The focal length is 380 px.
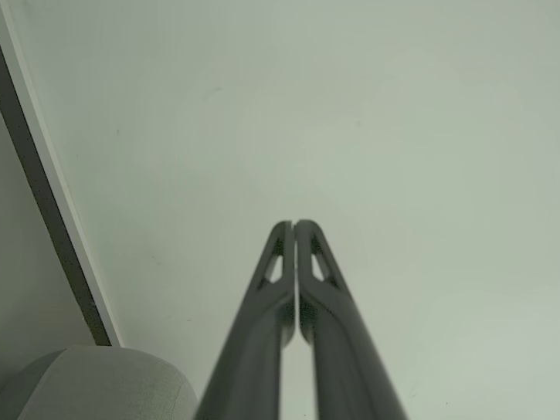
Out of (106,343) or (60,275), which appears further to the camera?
(106,343)

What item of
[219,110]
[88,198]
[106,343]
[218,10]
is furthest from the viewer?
[106,343]

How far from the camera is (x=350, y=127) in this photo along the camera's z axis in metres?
0.637

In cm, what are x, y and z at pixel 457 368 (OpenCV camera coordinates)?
(45.7, 40.9, 95.9)

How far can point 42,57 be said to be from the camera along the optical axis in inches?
23.56

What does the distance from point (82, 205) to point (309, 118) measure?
47.8 centimetres

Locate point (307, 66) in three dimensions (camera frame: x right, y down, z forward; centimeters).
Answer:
(4.4, -22.7, 58.8)

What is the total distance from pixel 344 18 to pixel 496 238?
52.2 cm

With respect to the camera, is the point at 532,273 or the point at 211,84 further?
the point at 532,273

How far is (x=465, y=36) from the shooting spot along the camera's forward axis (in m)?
0.553

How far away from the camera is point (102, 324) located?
911mm

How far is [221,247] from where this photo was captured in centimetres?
78.3

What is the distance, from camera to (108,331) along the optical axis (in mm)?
926

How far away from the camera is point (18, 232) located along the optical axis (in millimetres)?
699

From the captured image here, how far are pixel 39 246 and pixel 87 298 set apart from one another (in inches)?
7.02

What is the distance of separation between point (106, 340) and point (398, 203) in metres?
0.773

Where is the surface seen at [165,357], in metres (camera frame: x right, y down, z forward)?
(-0.295, 0.381, 0.981)

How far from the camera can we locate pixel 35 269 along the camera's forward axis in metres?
0.747

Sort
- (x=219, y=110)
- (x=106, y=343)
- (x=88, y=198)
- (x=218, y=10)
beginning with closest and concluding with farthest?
(x=218, y=10) → (x=219, y=110) → (x=88, y=198) → (x=106, y=343)

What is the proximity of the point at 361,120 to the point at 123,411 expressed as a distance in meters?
0.608

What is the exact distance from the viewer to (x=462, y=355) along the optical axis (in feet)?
3.062

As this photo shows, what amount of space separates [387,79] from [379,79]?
1.2cm

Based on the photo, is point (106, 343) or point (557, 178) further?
point (106, 343)
